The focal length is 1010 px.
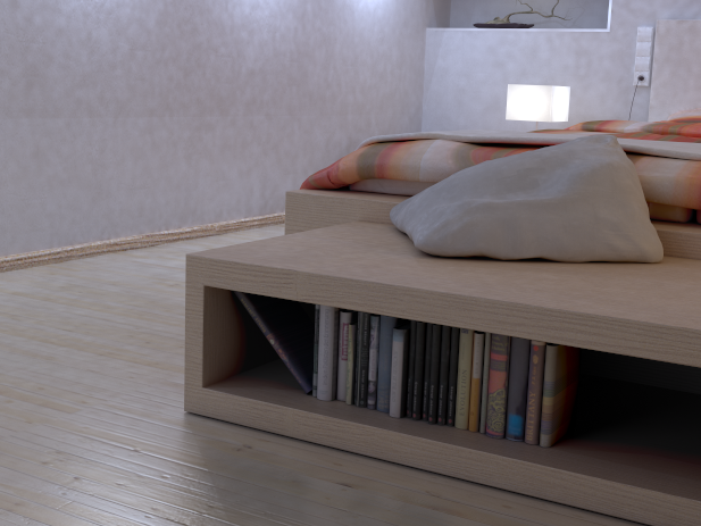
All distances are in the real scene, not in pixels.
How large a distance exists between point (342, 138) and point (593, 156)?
291cm

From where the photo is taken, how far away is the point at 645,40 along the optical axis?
4.94 metres

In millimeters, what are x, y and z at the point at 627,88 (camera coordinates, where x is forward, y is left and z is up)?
(5035, -1392, 878)

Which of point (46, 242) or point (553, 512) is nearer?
point (553, 512)

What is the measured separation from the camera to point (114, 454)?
1.69 meters

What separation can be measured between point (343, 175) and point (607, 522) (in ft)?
4.08

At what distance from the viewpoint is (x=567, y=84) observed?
519cm

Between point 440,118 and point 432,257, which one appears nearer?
point 432,257

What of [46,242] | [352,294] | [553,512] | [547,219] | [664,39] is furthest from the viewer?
[664,39]

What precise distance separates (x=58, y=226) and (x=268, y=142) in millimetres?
1241

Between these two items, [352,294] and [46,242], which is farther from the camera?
[46,242]

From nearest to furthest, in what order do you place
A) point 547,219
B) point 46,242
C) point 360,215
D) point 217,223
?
point 547,219 → point 360,215 → point 46,242 → point 217,223

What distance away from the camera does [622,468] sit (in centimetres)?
156

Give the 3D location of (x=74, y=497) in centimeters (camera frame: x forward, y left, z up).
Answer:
(152, 41, -35)

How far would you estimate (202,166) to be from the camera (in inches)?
158

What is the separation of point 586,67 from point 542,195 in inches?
132

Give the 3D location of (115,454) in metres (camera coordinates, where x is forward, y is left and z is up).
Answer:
(1.69, 0.39, -0.32)

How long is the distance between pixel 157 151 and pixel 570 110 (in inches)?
93.6

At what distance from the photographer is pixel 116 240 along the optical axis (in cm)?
362

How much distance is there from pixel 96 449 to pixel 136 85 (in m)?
2.17

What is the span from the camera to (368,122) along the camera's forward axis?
512 cm

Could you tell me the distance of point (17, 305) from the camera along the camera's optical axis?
2749 millimetres

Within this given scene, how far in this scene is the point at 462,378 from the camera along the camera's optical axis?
66.9 inches
